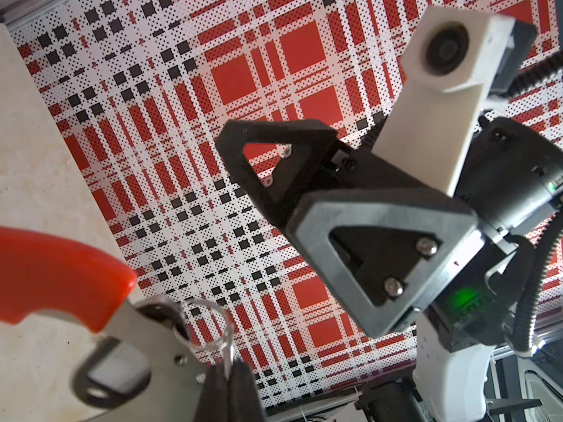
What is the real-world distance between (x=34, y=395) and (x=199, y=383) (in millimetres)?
350

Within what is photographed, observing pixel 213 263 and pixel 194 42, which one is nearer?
pixel 194 42

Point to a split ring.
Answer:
[213,325]

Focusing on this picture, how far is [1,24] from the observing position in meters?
0.441

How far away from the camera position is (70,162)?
51.5 cm

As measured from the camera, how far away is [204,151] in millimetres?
630

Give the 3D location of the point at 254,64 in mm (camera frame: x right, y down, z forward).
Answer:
(-56, -263, 598)

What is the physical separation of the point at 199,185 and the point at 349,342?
0.516 meters

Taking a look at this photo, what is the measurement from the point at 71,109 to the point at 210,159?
292 millimetres

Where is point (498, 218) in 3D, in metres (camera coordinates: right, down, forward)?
(0.133, 0.004, 0.226)

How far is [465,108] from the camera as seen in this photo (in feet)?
0.541

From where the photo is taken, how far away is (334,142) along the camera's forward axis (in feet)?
0.669

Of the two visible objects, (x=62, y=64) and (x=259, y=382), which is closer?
(x=62, y=64)

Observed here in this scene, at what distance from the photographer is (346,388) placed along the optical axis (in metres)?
0.875

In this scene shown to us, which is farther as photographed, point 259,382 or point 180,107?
point 259,382

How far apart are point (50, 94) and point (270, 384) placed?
0.812 m

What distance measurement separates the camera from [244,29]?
577mm

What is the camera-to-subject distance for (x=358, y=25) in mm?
611
